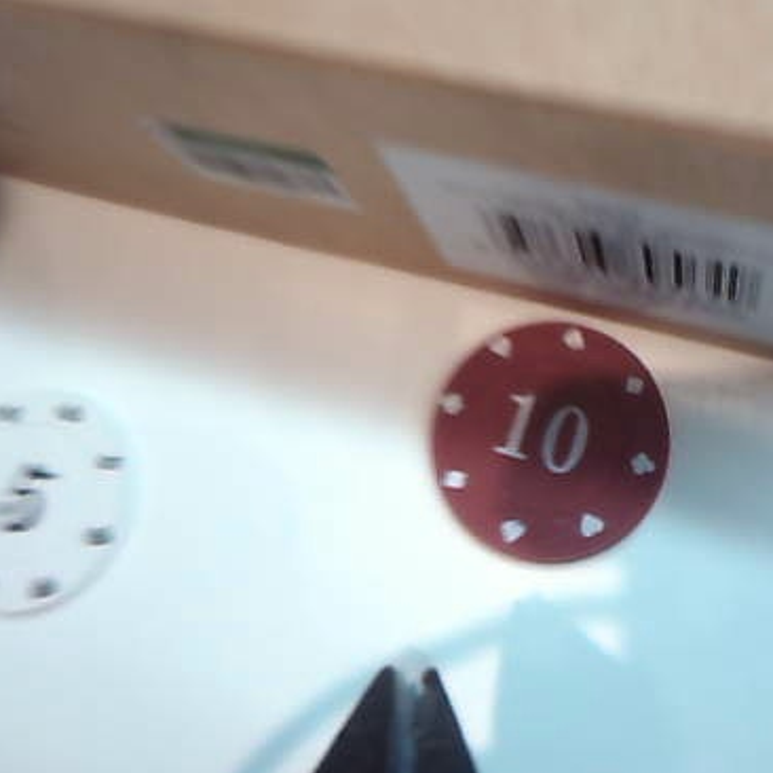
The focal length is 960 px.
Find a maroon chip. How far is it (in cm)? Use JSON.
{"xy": [550, 417], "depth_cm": 15.3}
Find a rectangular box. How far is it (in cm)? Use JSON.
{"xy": [731, 68], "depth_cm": 9.2}
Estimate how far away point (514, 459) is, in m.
0.15
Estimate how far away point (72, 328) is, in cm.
17.7
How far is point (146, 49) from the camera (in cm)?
11.5
